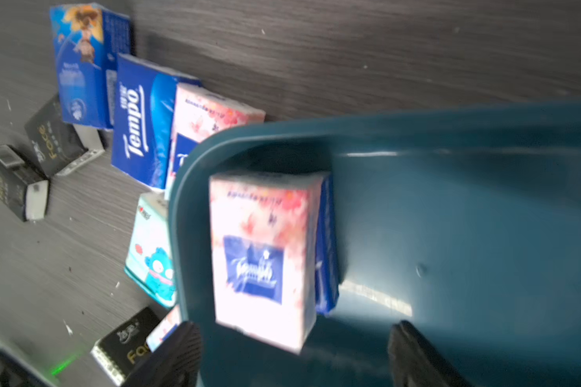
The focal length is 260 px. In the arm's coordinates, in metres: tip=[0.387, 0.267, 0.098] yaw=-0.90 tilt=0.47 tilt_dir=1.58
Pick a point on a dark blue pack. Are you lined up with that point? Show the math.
Dark blue pack: at (326, 250)
Where the gripper would land: (351, 244)
Offset right in the image ≈ -0.008 m
Offset up in the image ≈ 0.005 m, ignoring height (the point only appears below the landing spot because of the viewpoint)
Image right, in the arm's axes = (cos(yaw), sin(yaw)) = (cos(-0.90), sin(-0.90)) = (0.622, -0.783)
Image up, in the arm's axes = (-sin(yaw), cos(yaw)) = (0.783, 0.622)
Move = offset right × image right + offset up × image up = -0.008 × (0.622, -0.783) + 0.005 × (0.783, 0.622) = (-0.001, 0.009) m
New position = tip + move = (0.387, 0.267) + (-0.001, 0.009) = (0.386, 0.276) m
Distance to move = √((-0.001)² + 0.009²) = 0.009 m
Lined up (within 0.02 m)? 0.009 < 0.02, so yes
